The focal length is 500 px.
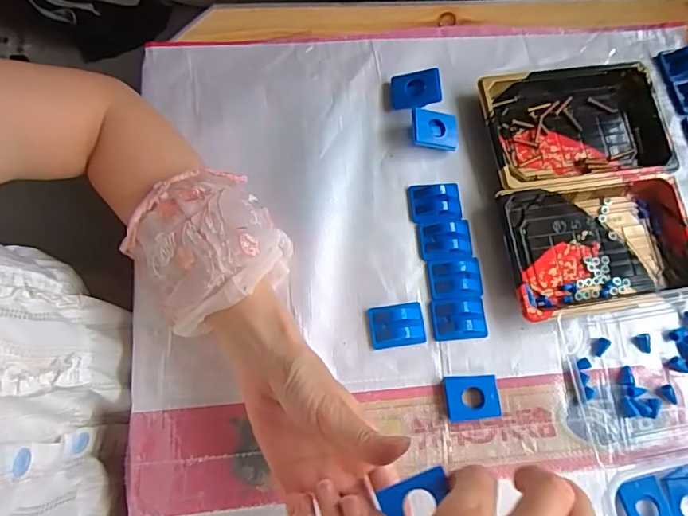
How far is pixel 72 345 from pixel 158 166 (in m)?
0.140

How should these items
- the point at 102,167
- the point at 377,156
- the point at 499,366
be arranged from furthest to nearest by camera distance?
the point at 377,156 > the point at 499,366 > the point at 102,167

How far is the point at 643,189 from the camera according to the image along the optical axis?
449 mm

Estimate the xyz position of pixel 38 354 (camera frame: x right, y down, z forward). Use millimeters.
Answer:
(-192, 61, 314)

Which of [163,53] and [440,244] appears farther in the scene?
[163,53]

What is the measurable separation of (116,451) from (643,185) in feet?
1.707

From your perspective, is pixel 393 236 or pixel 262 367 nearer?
pixel 262 367

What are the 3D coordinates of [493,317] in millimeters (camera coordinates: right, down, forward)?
(125, 50, 417)

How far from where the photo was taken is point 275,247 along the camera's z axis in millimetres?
361

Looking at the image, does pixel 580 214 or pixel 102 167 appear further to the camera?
pixel 580 214

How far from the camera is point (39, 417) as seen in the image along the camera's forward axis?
0.346 m

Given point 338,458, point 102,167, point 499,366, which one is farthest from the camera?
point 499,366

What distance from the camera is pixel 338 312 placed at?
41.0cm

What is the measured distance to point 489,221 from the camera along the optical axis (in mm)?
437

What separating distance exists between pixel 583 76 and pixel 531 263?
0.191m

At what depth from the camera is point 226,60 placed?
1.536ft

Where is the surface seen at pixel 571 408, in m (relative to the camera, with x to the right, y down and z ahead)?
(0.183, 0.121, 0.401)

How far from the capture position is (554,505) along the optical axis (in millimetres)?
219

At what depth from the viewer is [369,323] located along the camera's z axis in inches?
16.08

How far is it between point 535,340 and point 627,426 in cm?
9.6

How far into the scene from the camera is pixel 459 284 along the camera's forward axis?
411 mm

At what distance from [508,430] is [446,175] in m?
0.219

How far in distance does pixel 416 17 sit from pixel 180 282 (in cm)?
34.6
